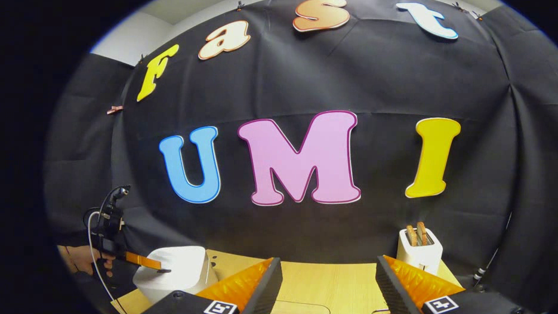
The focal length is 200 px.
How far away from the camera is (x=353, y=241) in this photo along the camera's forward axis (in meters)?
0.577

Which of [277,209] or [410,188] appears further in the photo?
[277,209]

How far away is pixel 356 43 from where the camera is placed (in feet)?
1.536

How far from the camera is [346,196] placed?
1.742 feet

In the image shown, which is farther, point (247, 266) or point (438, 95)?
point (247, 266)

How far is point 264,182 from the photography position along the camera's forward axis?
1.973ft

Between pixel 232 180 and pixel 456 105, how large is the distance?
0.795 meters

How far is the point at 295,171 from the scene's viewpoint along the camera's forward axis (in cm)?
56.3

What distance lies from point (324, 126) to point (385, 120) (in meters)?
0.178

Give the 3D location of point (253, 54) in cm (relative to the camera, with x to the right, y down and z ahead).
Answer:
(-11.0, -40.4, 57.0)

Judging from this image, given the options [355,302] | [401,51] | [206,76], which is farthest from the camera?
[206,76]

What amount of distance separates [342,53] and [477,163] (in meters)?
0.604

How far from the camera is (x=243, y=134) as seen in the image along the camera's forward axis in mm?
593

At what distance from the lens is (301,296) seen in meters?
0.450

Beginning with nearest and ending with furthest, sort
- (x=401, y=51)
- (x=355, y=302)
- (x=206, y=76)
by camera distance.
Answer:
1. (x=355, y=302)
2. (x=401, y=51)
3. (x=206, y=76)

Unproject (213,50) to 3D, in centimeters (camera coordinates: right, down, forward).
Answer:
(-28.8, -48.2, 61.8)

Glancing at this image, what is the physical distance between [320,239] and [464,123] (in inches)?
27.02

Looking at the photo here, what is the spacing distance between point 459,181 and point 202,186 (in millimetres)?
917

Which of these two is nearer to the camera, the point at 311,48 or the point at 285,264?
the point at 311,48

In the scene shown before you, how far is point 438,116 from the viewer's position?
411mm

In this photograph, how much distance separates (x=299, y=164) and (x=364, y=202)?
0.242 meters

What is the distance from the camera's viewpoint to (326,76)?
51.1 cm

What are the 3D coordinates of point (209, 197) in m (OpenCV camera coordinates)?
(-0.269, 0.165, 0.678)
